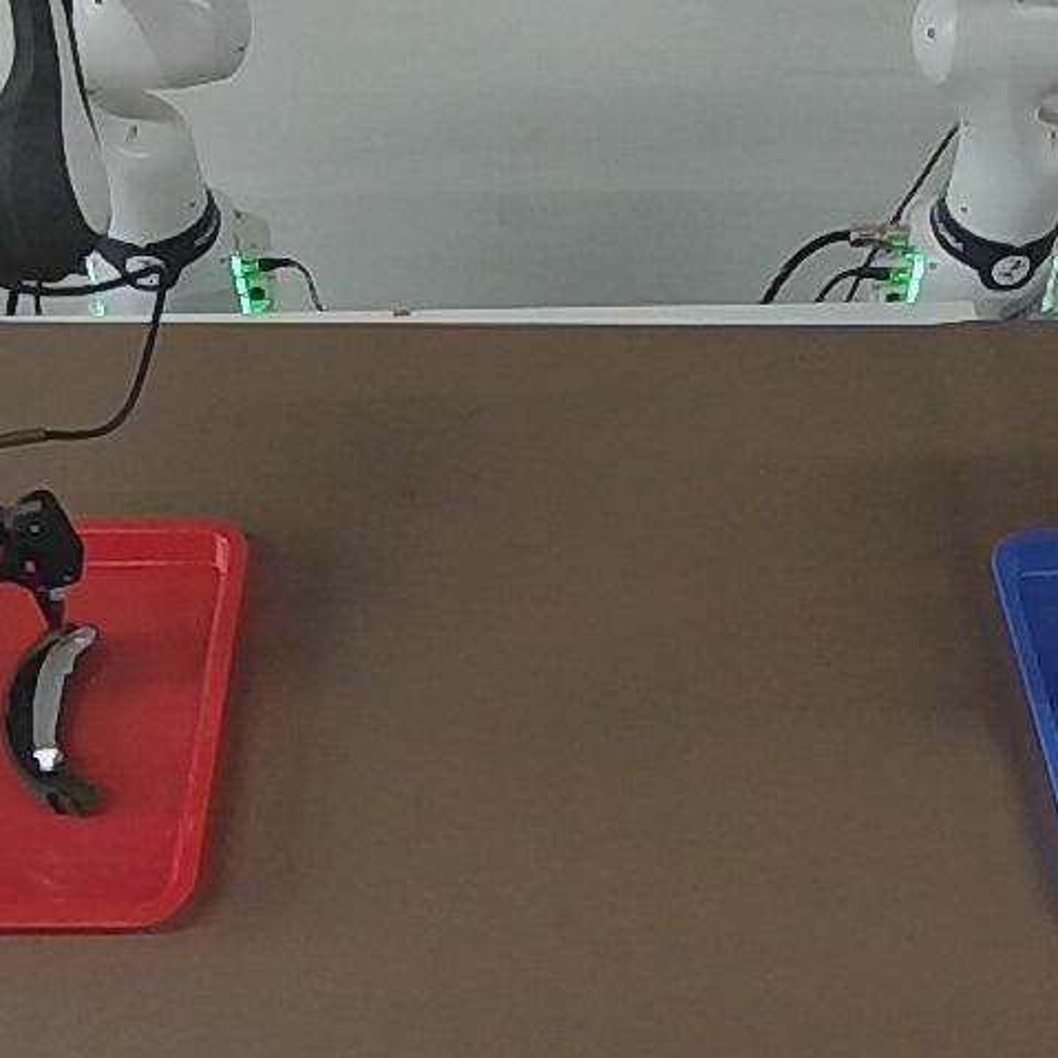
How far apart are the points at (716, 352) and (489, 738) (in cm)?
44.3
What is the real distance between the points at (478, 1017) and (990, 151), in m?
0.870
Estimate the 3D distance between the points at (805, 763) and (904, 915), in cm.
12.9
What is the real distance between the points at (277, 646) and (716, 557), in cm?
35.3
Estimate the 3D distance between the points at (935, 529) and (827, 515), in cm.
8.9
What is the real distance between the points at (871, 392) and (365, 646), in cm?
50.5
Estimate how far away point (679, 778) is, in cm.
97.9
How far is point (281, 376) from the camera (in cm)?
120.3
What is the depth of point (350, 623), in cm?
105.0
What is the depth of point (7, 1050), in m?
0.859
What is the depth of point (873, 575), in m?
1.087
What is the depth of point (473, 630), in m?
1.048
